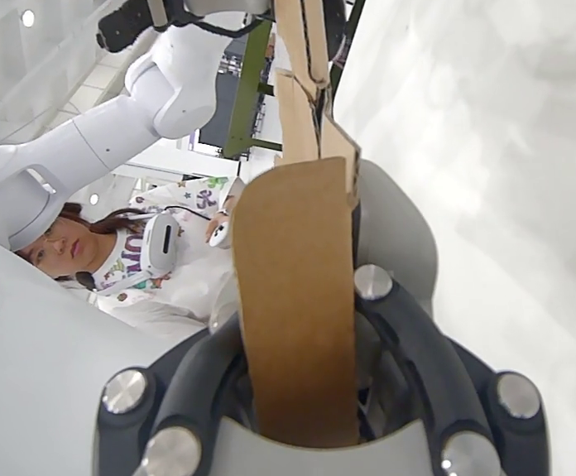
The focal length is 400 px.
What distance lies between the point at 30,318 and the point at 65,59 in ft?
21.70

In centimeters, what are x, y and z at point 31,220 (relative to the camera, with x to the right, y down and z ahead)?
(-34.8, -2.6, 57.3)

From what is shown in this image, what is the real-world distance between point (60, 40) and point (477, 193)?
6.91 m

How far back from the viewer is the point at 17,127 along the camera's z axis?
5324 millimetres

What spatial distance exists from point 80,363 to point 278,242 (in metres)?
0.45

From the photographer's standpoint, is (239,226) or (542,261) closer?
(239,226)

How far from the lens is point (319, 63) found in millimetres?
102

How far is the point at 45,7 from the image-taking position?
516.4 centimetres

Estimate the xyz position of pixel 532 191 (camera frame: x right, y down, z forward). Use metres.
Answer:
(0.151, -0.028, 0.224)

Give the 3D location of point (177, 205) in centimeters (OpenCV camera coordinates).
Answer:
(-28.9, -9.3, 108.0)

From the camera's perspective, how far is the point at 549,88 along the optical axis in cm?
21.1

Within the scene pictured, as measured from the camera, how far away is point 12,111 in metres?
5.18

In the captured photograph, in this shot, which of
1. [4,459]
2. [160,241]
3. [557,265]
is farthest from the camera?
[160,241]

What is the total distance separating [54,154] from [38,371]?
0.28 m

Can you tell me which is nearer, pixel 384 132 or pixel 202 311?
pixel 384 132

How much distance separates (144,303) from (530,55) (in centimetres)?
95.8

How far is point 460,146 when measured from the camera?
0.31 metres

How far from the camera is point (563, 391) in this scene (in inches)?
7.74

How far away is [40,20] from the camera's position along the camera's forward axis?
16.963ft

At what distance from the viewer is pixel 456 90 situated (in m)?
0.32

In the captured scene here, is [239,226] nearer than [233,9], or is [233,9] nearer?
[239,226]

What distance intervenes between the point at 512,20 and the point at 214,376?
30.1cm

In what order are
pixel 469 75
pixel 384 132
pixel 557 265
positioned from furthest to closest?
pixel 384 132 > pixel 469 75 > pixel 557 265
